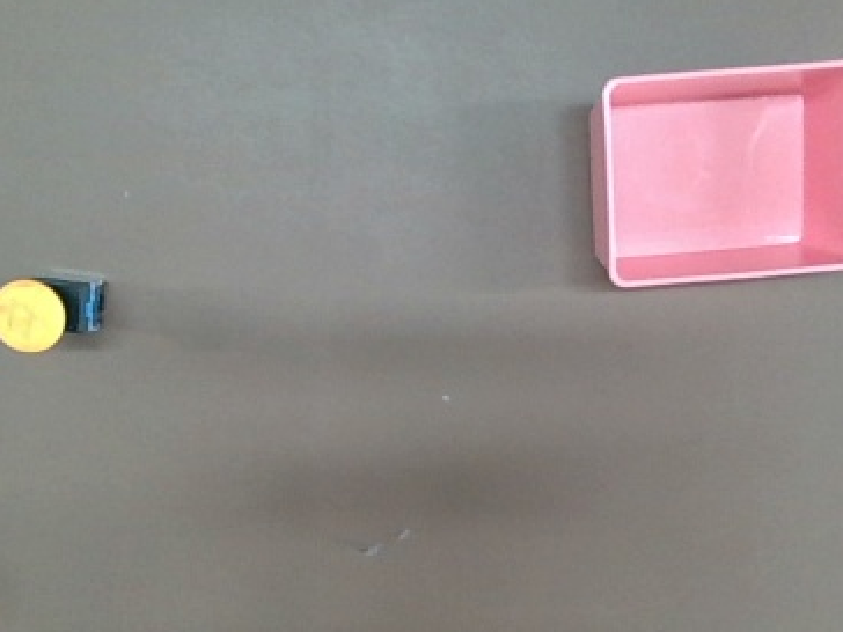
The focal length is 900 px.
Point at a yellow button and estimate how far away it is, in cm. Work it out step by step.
Location: (26, 311)
Opposite edges: (27, 281), (27, 350)
Size in the image = 350 - 281 = 69 px
Actual size ≈ 3.7 cm
Depth = focal length * actual size / size in the image = 900 * 3.7 / 69 = 48.3 cm
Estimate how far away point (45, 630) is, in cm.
59.3
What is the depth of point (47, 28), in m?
0.514
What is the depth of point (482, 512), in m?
0.581
